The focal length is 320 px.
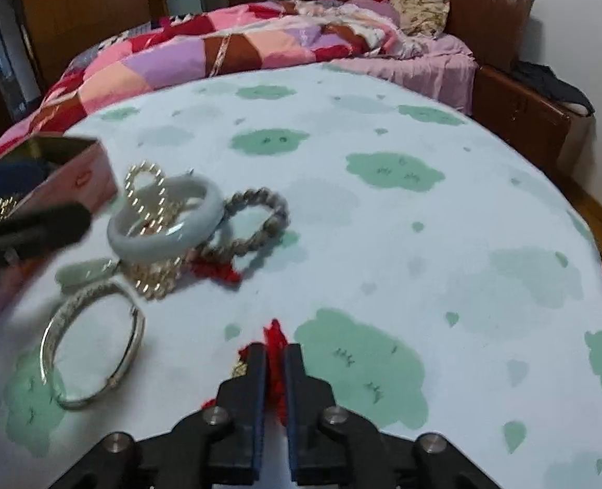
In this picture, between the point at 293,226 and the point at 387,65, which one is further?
the point at 387,65

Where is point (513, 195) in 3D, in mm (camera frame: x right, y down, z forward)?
(158, -40, 197)

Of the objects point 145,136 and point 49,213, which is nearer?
point 49,213

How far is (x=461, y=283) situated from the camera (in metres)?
0.152

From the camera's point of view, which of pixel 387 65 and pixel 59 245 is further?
pixel 387 65

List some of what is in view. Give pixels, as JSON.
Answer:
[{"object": "red cord charm", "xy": [275, 334]}]

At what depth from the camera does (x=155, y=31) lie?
0.969 meters

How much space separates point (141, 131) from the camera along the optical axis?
303 mm

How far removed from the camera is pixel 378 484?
0.050m

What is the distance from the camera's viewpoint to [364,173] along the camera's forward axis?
0.224 metres

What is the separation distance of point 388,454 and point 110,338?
0.140m

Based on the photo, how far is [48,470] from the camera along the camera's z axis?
80mm

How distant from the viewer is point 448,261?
6.40 inches

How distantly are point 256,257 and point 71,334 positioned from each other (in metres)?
0.115

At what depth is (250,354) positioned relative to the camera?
107 millimetres

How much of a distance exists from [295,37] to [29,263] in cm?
115.4

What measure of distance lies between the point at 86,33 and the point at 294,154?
339.2 centimetres

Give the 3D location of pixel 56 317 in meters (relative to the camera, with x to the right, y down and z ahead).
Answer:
(-0.142, 0.040, 0.142)
